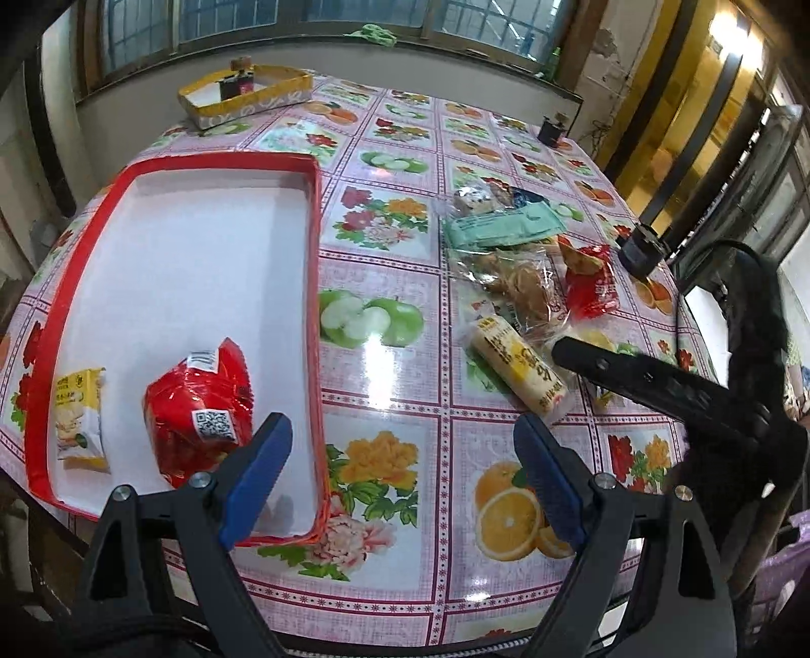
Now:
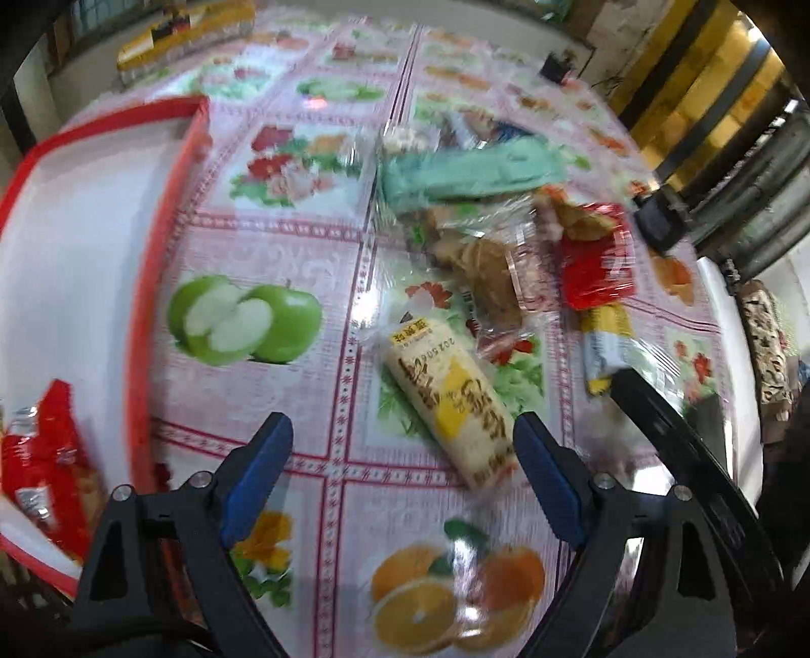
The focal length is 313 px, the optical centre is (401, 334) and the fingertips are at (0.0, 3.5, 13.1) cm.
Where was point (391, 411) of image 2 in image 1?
[476, 376]
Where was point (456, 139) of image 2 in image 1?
[491, 204]
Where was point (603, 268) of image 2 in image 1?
[596, 292]
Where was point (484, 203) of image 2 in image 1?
[514, 250]
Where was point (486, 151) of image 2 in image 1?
[513, 213]
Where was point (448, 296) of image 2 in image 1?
[498, 309]
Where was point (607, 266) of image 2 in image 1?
[598, 291]
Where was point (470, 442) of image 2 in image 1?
[533, 381]
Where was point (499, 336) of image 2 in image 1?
[535, 330]
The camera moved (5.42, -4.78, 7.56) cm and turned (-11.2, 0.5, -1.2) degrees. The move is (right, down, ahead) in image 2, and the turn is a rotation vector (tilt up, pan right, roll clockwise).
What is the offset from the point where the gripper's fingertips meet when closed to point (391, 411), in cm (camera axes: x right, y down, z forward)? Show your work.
Same point in image 1: (476, 376)
Lens distortion: small
With the camera's turn undone = (476, 376) rotated by (11.2, -0.5, 1.2) degrees = (472, 316)
Disparity in y = 316 - 411 = -95 px
Pixels from centre = 316 - 334 = -18 px
Depth = (focal length * move down - pixels from centre * move ahead) / disparity = (313 * (-4.78) - (-18) * 7.56) / (-95) = (-1496.14 - (-136.08)) / (-95) = -1360.06 / (-95) = 14.3 cm
Right of the camera = (x - centre x) * depth / focal length = (391 - 401) * 14.3 / 313 = -0.5 cm
Down from the camera = (y - centre y) * depth / focal length = (411 - 334) * 14.3 / 313 = 3.5 cm
Offset = (right, down, depth) - fingertips = (-0.5, 3.5, 14.3) - (0.0, 3.5, 13.1) = (-0.5, 0.0, 1.2) cm
Between the fingers? maybe
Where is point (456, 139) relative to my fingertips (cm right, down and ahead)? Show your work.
Same point in image 1: (491, 204)
Lens distortion: too large to triangulate
Depth by eye ≈ 20.3 cm
Right of the camera ≈ 4.2 cm
Down from the camera ≈ -14.9 cm
Offset = (right, down, depth) - fingertips = (4.2, -14.9, 20.3) - (0.0, 3.5, 13.1) = (4.2, -18.4, 7.2) cm
Between the fingers? no
